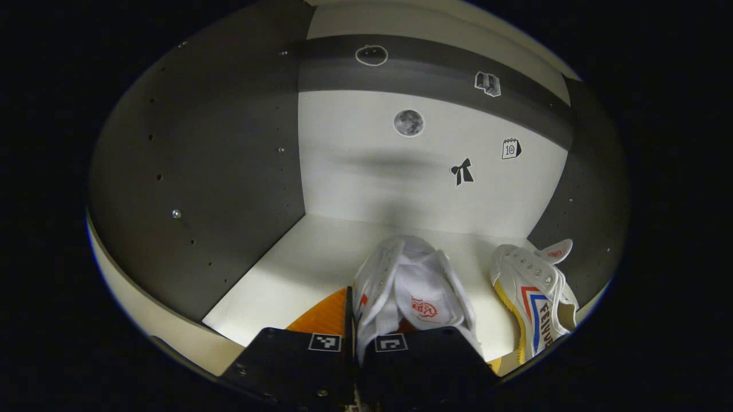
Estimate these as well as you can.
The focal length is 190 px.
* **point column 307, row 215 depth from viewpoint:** 13.6 inches
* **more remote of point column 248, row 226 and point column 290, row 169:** point column 290, row 169
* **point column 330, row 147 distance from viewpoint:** 10.9 inches
